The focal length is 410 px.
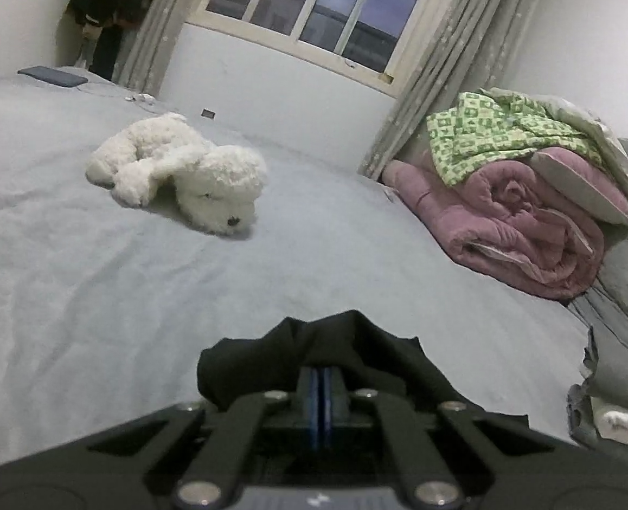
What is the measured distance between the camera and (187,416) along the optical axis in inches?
3.33

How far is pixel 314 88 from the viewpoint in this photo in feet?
7.572

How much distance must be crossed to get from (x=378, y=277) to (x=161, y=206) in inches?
13.17

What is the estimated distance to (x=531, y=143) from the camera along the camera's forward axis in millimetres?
910

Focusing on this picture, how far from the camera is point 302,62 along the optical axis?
7.409 feet

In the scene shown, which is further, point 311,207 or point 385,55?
point 385,55

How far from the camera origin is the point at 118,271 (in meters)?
0.354

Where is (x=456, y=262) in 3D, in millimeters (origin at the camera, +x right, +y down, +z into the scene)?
(336, 15, 919)

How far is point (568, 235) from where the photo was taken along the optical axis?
0.933 metres

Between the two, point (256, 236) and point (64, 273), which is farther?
point (256, 236)

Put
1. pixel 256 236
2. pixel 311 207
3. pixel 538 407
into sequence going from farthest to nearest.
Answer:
pixel 311 207 → pixel 256 236 → pixel 538 407

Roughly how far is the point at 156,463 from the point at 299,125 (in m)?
2.453

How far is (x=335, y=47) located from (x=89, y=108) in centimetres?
183.9

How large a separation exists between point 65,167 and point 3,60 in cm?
169.3

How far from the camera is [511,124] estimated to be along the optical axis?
1040mm

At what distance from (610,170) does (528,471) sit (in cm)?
117.5

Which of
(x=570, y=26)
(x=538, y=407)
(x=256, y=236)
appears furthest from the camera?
(x=570, y=26)

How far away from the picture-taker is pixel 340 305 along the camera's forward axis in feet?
1.589

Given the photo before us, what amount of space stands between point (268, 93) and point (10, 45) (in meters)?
1.535

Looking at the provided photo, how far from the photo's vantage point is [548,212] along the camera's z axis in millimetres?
921

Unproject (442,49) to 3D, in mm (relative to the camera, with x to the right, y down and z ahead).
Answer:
(738, -1206, 2072)

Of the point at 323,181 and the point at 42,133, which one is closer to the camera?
the point at 42,133

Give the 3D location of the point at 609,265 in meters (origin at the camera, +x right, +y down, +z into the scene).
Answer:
(0.835, 0.016, 0.930)
